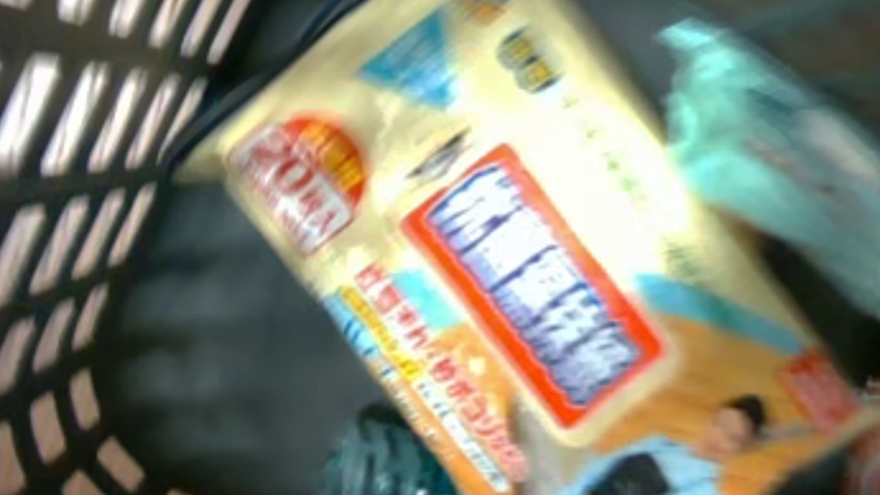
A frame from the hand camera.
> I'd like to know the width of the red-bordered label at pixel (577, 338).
I'd say 3.9 centimeters.
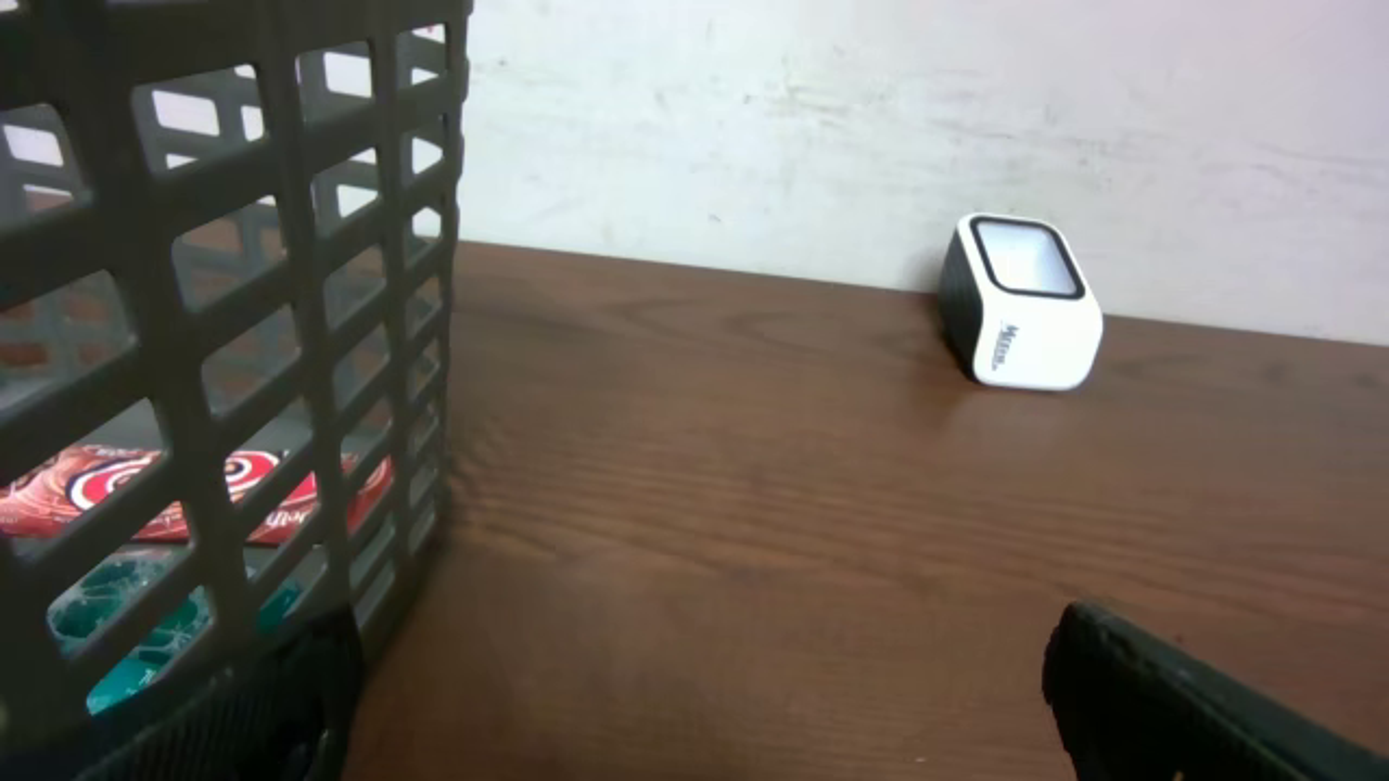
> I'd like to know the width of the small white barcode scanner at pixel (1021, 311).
I'd say 11.7 centimeters.
